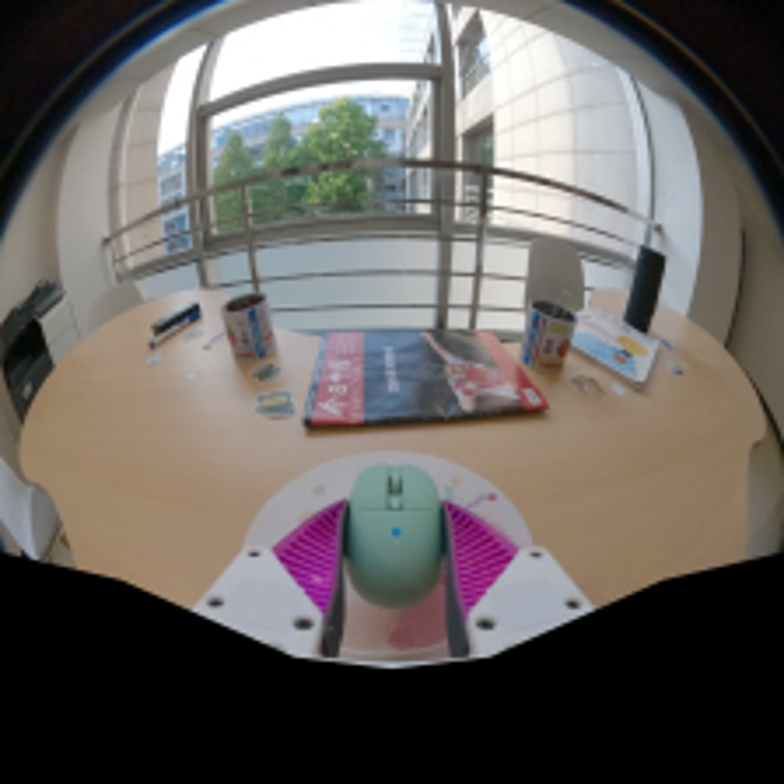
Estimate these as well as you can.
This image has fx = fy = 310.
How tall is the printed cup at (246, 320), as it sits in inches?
3.3 in
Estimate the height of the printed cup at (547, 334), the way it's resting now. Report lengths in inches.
3.3 in
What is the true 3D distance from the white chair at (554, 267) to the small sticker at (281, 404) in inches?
53.3 in
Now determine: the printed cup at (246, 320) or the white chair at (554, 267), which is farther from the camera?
the white chair
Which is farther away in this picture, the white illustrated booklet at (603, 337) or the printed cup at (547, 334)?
the white illustrated booklet
